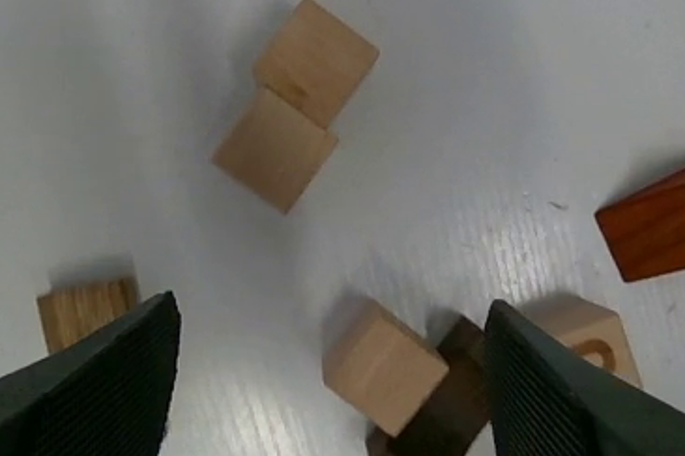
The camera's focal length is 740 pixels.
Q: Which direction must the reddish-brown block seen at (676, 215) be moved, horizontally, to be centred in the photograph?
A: Left
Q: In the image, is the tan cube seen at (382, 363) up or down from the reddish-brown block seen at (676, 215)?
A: Down
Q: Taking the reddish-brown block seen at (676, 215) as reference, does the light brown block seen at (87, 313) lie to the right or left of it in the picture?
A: Left
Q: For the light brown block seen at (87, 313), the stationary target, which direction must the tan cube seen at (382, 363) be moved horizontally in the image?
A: Left
